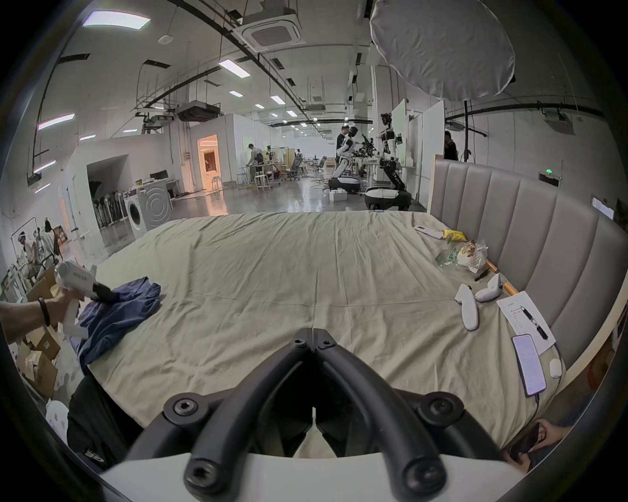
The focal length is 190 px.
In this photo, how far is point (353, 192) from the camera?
12.559ft

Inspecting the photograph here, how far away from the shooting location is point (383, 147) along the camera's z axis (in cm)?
226.4

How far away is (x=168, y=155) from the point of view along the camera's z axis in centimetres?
544.3

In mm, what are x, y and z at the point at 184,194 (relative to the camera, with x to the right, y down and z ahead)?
(-5326, -2305, 6183)

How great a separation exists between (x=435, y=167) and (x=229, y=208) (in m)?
3.720

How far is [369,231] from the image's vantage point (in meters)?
0.794

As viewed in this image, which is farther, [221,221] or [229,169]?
[229,169]

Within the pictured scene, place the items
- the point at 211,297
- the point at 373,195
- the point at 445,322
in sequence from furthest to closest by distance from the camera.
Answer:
1. the point at 373,195
2. the point at 211,297
3. the point at 445,322

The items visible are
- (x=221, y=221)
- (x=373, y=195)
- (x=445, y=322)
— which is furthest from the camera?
(x=373, y=195)

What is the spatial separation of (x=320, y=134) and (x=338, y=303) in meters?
7.647

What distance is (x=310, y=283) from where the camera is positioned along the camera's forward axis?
48.5 cm

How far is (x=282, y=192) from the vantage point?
476.4 centimetres

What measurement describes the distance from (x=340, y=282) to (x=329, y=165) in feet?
22.681

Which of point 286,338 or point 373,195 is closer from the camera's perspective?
point 286,338

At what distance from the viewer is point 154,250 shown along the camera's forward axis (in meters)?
0.708

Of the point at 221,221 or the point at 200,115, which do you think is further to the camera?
the point at 200,115

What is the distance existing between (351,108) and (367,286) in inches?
331.85

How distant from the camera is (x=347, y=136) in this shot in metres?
3.519

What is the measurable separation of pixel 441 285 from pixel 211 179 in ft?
24.637

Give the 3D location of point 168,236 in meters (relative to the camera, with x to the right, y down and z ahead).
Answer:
(-0.847, -0.086, 0.866)

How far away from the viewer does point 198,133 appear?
18.725ft

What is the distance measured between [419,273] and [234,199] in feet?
15.600

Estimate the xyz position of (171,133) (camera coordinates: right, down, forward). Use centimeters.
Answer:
(-582.4, -481.7, 507.0)
